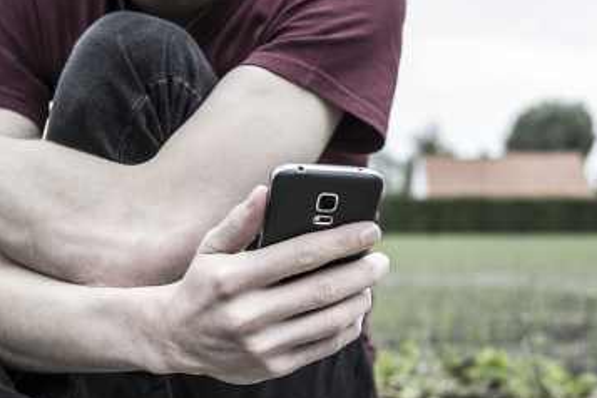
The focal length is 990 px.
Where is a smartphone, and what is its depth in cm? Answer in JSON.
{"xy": [318, 201], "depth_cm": 61.6}
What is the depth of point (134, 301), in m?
0.65
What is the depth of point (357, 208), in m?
0.63
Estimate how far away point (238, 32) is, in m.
0.84
